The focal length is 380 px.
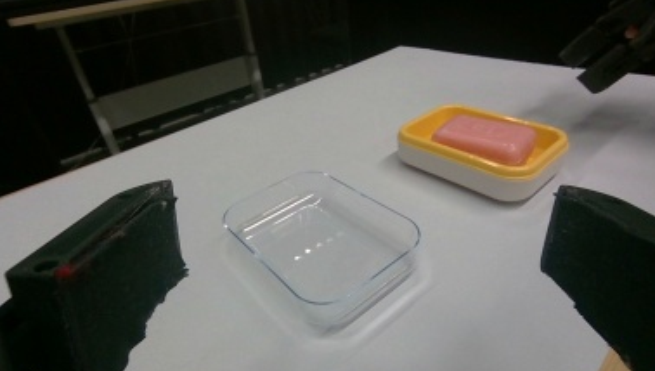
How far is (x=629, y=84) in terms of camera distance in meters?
0.486

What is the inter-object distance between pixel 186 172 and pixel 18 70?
1810mm

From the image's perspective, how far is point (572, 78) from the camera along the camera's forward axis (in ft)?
1.711

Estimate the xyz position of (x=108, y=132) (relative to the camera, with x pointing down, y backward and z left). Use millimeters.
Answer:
(-231, -1633, 960)

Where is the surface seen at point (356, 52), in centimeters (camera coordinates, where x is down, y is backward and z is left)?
(-53.8, -152.3, -11.6)

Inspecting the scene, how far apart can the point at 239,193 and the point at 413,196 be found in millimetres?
164

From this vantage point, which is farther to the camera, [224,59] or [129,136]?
[224,59]

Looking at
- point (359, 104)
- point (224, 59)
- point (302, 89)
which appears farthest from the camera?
point (224, 59)

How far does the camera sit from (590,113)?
0.426m

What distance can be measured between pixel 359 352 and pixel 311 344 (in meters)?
0.029

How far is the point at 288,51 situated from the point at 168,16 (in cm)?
75.1

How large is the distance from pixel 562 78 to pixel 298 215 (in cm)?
44.5

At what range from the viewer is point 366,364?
0.203m

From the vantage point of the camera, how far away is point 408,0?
1.139 meters

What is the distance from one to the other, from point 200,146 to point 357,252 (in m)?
0.278

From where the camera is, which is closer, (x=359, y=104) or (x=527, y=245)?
(x=527, y=245)

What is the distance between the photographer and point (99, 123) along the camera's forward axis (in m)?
1.606

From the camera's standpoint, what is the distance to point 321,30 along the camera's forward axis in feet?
7.925

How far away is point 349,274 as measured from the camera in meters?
0.260

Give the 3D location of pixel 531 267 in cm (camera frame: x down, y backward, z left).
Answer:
(5.4, -24.8, -13.4)

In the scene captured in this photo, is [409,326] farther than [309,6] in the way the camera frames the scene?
No

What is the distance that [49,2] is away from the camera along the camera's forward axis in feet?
3.268

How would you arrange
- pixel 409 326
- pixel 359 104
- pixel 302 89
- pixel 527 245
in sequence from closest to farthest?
pixel 409 326 → pixel 527 245 → pixel 359 104 → pixel 302 89
